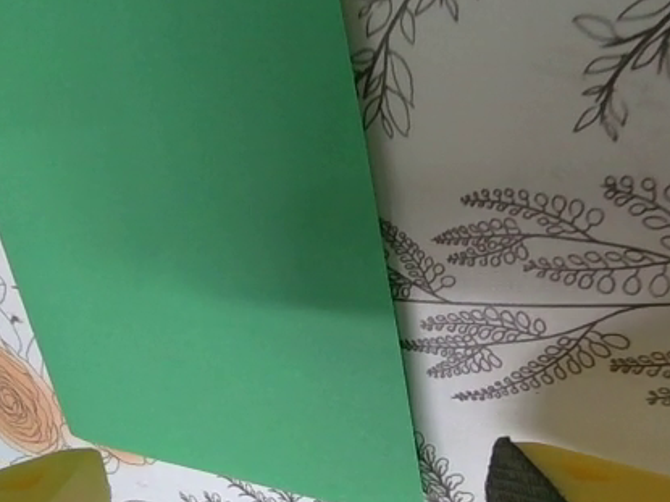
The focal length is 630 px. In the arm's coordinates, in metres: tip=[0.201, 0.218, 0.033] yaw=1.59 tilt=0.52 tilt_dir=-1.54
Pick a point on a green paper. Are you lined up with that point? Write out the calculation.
Green paper: pixel (138, 31)
Spot straight below the gripper: (366, 383)
Offset right in the image ≈ -0.042 m
Offset up in the image ≈ 0.058 m
Image right, in the arm's axes = (cos(yaw), sin(yaw)) = (cos(1.59), sin(1.59)) = (-0.019, 1.000)
Image up, in the arm's axes = (-sin(yaw), cos(yaw)) = (-1.000, -0.019)
Move = offset right × image right + offset up × image up = -0.042 × (-0.019, 1.000) + 0.058 × (-1.000, -0.019) = (-0.057, -0.043) m
Goal = tip + move = (0.201, 0.218) + (-0.057, -0.043) = (0.144, 0.175) m
Length of the move = √((-0.057)² + (-0.043)²) = 0.071 m
Lined up (within 0.02 m)? 0.071 ≥ 0.02, so no
